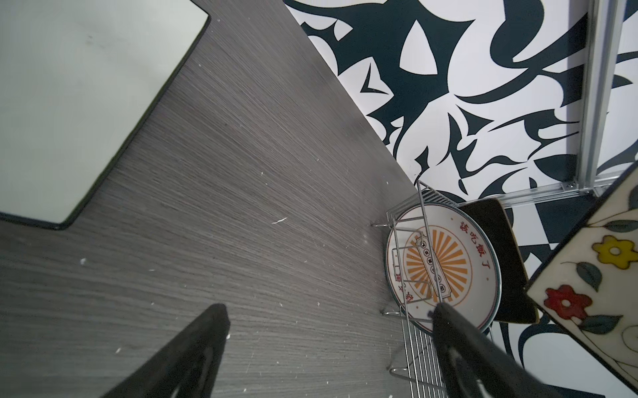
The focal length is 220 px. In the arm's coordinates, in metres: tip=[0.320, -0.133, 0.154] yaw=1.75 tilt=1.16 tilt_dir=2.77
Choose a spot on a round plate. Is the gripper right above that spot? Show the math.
Round plate: at (445, 269)
Where the gripper would land: (184, 311)
Gap right in the picture: about 0.333 m
Gap up in the picture: about 0.048 m
Picture right, in the arm's axes = (cos(yaw), sin(yaw)) = (cos(1.75), sin(1.75)) = (-0.178, 0.984)
Picture up, in the arm's axes = (-sin(yaw), cos(yaw)) = (-0.984, -0.178)
Move = gap right * picture right + gap up * picture up = 0.333 * (-0.178, 0.984) + 0.048 * (-0.984, -0.178) = (-0.107, 0.319) m
Target = tip + move = (0.320, -0.133) + (-0.107, 0.319) = (0.213, 0.186) m
Distance to move = sqrt((-0.107)^2 + 0.319^2) = 0.336 m
Lined up (within 0.02 m)? 0.336 >= 0.02, so no
